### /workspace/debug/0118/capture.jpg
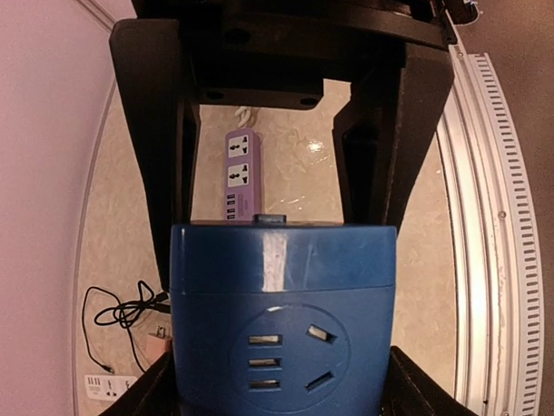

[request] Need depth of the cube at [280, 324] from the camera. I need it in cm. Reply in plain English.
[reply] It's about 7.1cm away.
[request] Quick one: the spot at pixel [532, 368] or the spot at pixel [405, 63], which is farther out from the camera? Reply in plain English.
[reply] The spot at pixel [532, 368] is further away.
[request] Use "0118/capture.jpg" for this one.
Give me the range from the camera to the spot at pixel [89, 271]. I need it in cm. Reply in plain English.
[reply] Somewhere near 58.3cm.
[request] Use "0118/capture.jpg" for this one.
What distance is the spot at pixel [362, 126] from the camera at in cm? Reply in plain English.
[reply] The spot at pixel [362, 126] sits about 11.4cm away.
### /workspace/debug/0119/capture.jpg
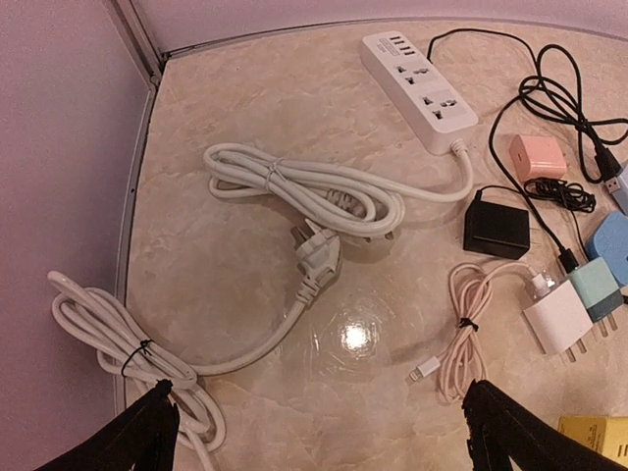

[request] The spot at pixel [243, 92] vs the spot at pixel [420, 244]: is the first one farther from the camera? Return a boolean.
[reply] True
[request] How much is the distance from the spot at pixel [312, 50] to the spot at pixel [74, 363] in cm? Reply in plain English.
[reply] Close to 40.9cm.
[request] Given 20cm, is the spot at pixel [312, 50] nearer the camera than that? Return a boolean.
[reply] False
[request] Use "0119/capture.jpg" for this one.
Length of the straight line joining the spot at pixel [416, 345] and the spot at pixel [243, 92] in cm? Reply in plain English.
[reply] Estimated: 30.3cm.
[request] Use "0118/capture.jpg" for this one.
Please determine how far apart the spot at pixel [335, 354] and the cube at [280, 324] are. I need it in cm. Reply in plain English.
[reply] 1.7cm
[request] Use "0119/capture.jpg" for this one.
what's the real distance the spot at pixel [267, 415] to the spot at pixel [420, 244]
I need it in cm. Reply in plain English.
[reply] Estimated: 17.0cm.
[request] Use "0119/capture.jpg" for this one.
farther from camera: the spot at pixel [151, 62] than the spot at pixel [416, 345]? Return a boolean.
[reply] True
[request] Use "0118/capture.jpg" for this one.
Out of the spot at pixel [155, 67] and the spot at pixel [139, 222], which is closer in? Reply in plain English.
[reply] Looks like the spot at pixel [155, 67].
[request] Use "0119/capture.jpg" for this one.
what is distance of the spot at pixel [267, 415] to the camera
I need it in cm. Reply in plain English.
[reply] Roughly 21.8cm from the viewpoint.
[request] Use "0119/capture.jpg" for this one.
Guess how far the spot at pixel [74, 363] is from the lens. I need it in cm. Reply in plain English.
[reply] Its depth is about 22.6cm.
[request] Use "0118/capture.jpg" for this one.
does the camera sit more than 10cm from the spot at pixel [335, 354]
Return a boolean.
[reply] False
